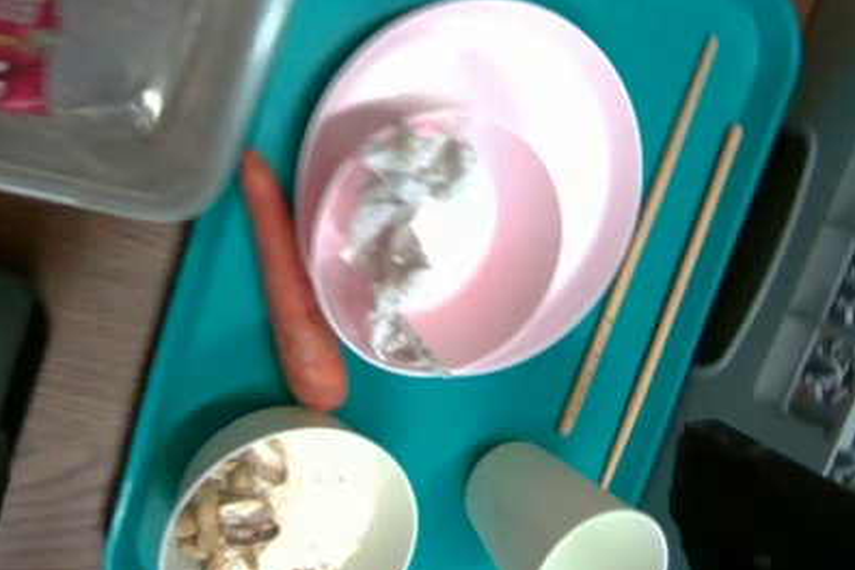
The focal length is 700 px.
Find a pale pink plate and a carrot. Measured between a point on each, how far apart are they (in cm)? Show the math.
Pale pink plate: pixel (491, 57), depth ≈ 34.3 cm
Carrot: pixel (307, 344), depth ≈ 31.8 cm
Gap across the image ≈ 16.1 cm
Depth gap = 34.3 − 31.8 = 2.5 cm
Straight-line distance = √(gap across the image² + depth gap²) = √(16.1² + 2.5²) = 16.3 cm
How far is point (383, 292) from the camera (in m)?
0.29
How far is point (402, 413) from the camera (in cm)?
37.4
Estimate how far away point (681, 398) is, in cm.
41.9
